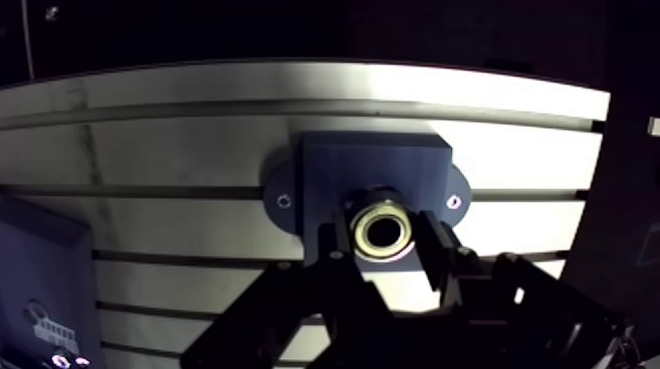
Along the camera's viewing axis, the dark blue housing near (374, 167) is 19 cm out.
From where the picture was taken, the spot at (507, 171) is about 22 cm away.
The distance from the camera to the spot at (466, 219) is 23 cm.
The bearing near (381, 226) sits 18 cm from the camera.
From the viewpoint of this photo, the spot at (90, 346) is 25 cm away.
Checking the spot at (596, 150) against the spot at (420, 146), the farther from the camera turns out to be the spot at (596, 150).
